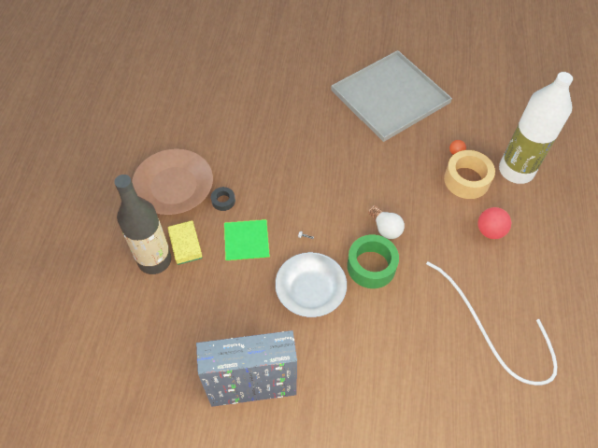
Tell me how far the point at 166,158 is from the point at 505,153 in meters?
0.821

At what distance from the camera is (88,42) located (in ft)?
5.670

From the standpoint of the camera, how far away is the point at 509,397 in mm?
1213

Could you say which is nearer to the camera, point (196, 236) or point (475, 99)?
point (196, 236)

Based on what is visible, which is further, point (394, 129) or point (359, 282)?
point (394, 129)

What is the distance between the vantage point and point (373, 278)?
50.95 inches

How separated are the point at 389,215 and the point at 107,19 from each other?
3.405ft

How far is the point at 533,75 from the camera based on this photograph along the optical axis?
1.679 meters

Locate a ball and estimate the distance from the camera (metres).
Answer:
[494, 223], 1.349 metres

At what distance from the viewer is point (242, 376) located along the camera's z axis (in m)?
1.066

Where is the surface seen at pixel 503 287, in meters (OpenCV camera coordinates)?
(0.448, 0.138, 1.340)

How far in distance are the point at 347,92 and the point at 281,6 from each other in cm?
39.4

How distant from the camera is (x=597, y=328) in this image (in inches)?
50.86

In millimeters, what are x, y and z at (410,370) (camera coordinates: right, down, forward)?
(227, 297, 1240)

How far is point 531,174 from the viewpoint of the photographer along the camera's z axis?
57.36 inches

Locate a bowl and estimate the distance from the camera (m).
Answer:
[310, 285], 1.333 m

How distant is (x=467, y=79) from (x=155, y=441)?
120.2cm

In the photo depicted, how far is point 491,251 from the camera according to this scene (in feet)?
4.549

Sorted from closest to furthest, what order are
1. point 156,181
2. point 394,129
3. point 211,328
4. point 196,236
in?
point 211,328 → point 196,236 → point 156,181 → point 394,129
